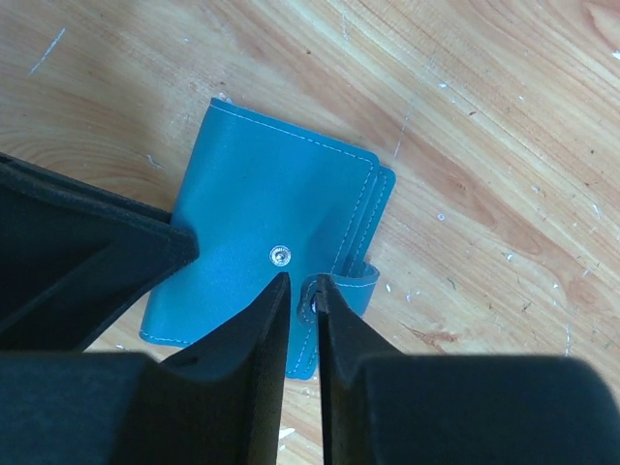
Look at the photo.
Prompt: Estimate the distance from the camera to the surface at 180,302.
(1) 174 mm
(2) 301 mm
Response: 1

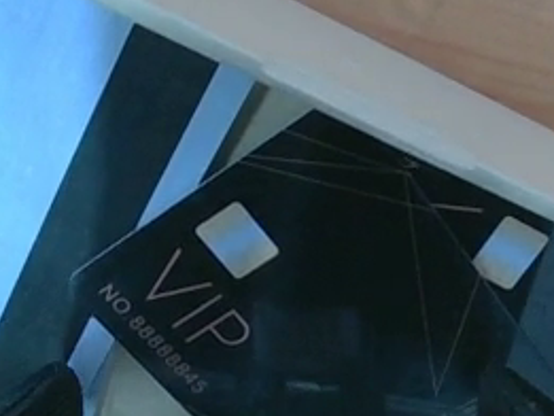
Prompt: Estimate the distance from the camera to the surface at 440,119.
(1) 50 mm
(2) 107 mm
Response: 2

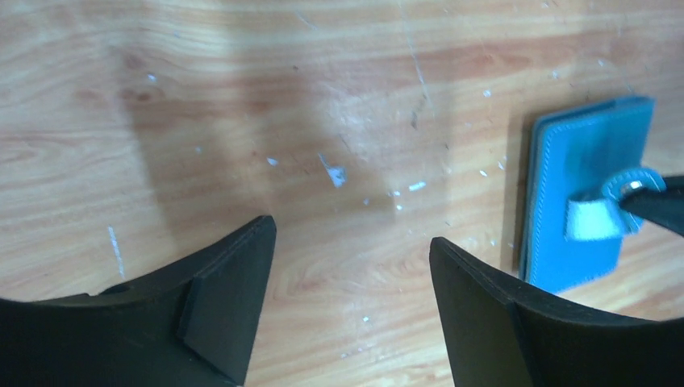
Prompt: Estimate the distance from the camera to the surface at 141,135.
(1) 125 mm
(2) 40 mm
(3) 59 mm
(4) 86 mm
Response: 1

